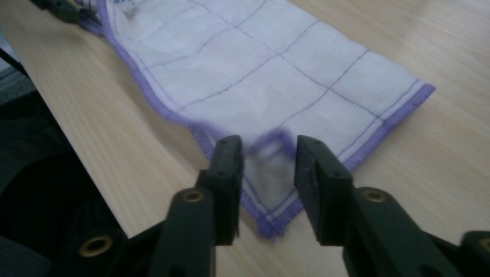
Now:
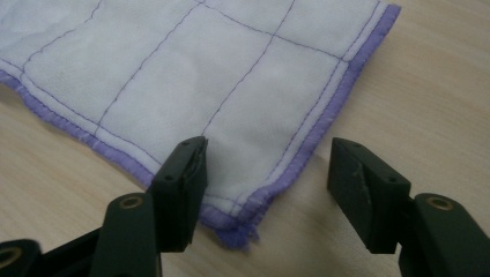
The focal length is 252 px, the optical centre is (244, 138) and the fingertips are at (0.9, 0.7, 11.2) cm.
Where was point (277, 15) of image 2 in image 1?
[335, 74]
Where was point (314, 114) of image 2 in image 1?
[349, 152]
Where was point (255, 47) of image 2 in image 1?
[313, 94]
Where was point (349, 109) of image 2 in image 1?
[378, 157]
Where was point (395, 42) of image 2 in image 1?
[430, 113]
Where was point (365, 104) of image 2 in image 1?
[393, 156]
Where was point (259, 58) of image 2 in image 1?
[314, 102]
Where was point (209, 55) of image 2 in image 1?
[278, 92]
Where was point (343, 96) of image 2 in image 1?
[374, 145]
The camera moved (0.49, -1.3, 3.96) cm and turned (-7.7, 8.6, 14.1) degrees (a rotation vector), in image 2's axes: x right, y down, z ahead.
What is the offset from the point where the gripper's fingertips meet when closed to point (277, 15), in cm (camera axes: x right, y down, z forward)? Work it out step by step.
In image 1: (335, 74)
Lens distortion: small
With the camera's turn undone = (335, 74) rotated by (7.7, -8.6, -14.1) degrees = (275, 24)
Disparity in y = 24 - 15 = 9 px, too small to triangulate
Depth by eye ≈ 14.4 cm
Right of the camera = (x - centre x) · depth / focal length = (277 - 244) · 14.4 / 252 = 1.9 cm
Down from the camera = (y - centre y) · depth / focal length = (15 - 138) · 14.4 / 252 = -7.0 cm
From the fingertips = (right, down, depth) - fingertips = (1.9, -7.0, 14.4) - (0.9, 0.7, 11.2) = (1.0, -7.7, 3.2) cm
Is that point where the fingertips would close? no
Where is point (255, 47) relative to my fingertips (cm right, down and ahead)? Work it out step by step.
In image 1: (313, 94)
Lens distortion: small
With the camera's turn undone = (313, 94) rotated by (7.7, -8.6, -14.1) degrees = (259, 49)
Disparity in x = 259 - 255 = 4 px, too small to triangulate
Depth by eye ≈ 13.6 cm
Right of the camera = (x - centre x) · depth / focal length = (255 - 244) · 13.6 / 252 = 0.6 cm
Down from the camera = (y - centre y) · depth / focal length = (47 - 138) · 13.6 / 252 = -4.9 cm
From the fingertips = (right, down, depth) - fingertips = (0.6, -4.9, 13.6) - (0.9, 0.7, 11.2) = (-0.3, -5.6, 2.4) cm
Is that point where the fingertips would close? no
